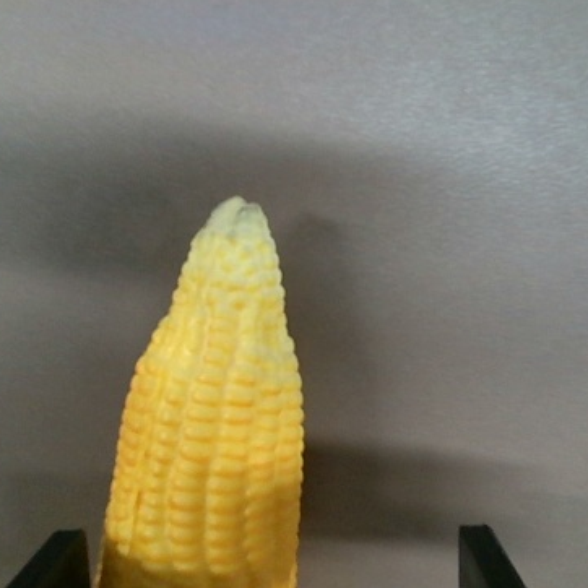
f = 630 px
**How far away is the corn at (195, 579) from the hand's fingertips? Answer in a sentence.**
It measures 3.6 cm.

